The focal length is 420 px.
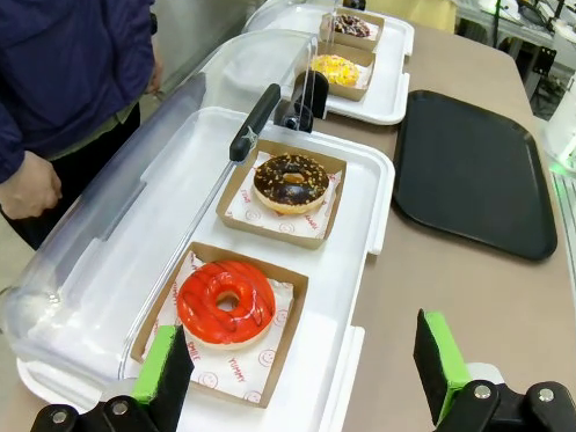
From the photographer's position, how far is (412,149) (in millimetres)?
633

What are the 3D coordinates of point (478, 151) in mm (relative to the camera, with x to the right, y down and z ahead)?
(322, -107, 656)

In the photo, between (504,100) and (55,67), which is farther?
(504,100)

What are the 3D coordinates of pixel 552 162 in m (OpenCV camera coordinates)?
(0.658, -0.126, 0.897)

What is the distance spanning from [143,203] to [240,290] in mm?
192

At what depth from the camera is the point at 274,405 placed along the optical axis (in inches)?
14.23

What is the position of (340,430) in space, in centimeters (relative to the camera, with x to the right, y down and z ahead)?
(4.6, 18.5, 32.9)

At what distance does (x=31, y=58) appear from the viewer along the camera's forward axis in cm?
45.3

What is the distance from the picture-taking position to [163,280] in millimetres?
401

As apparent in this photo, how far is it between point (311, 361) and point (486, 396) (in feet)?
1.05

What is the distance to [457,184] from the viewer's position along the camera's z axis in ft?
1.95

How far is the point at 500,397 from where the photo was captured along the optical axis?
91mm

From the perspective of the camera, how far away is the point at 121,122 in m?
0.66

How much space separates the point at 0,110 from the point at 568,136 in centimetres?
116.7

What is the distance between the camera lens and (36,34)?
0.43 metres

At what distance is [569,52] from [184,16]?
10.516ft

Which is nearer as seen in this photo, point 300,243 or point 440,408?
point 440,408

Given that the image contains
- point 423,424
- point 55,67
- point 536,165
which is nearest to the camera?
point 423,424

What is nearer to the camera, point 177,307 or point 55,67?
point 177,307

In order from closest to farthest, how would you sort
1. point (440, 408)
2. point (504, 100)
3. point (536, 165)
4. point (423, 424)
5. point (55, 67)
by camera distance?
point (440, 408) < point (423, 424) < point (55, 67) < point (536, 165) < point (504, 100)

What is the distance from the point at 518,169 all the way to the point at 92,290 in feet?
2.17

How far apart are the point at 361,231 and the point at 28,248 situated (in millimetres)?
1379

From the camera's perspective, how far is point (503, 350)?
1.388ft
